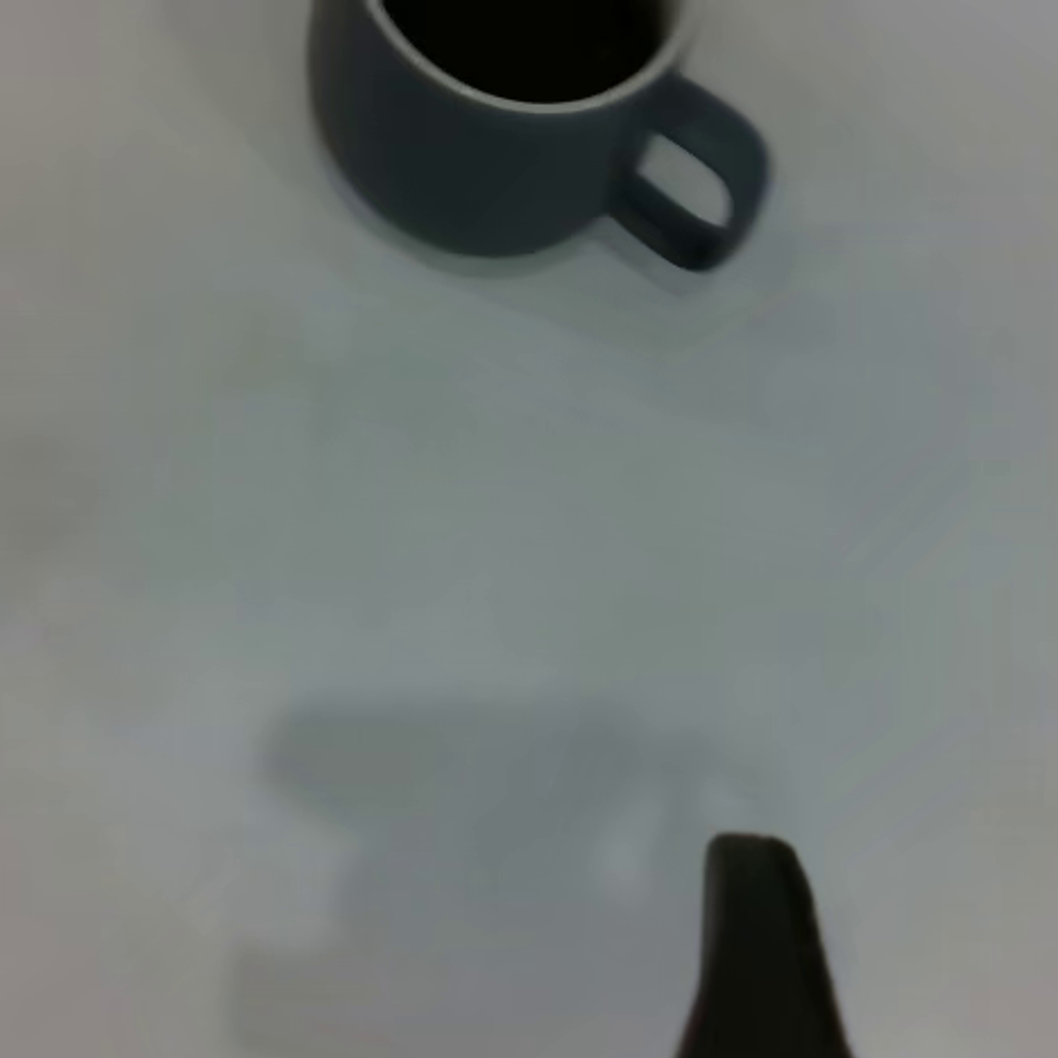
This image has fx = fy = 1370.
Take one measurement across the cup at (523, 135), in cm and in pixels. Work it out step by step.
Actual size ≈ 12.3 cm
Edge pixels: (322, 135), (760, 135)
Size in pixels = 760 - 322 = 438 px
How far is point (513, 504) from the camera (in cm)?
39.6
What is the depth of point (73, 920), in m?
0.35
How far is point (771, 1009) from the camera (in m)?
0.10
